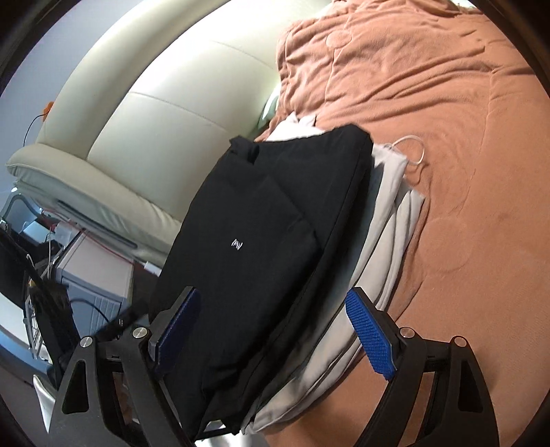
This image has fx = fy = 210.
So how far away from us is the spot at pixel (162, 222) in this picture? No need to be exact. 0.65 meters
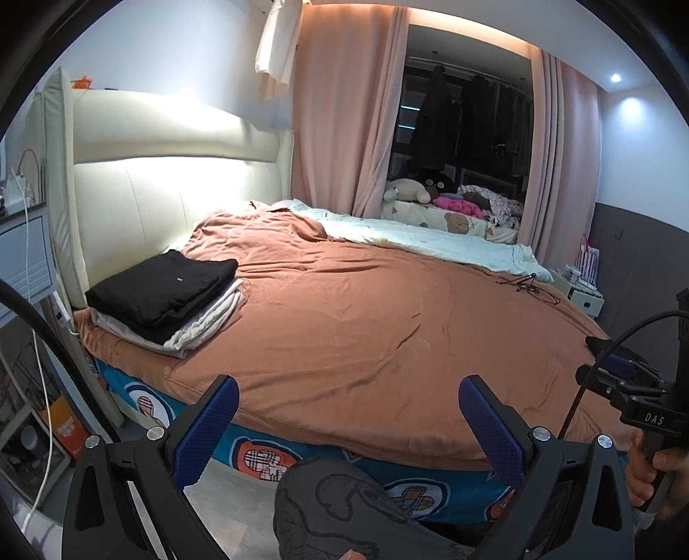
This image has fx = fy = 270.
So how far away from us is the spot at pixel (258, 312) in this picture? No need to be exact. 0.60 meters
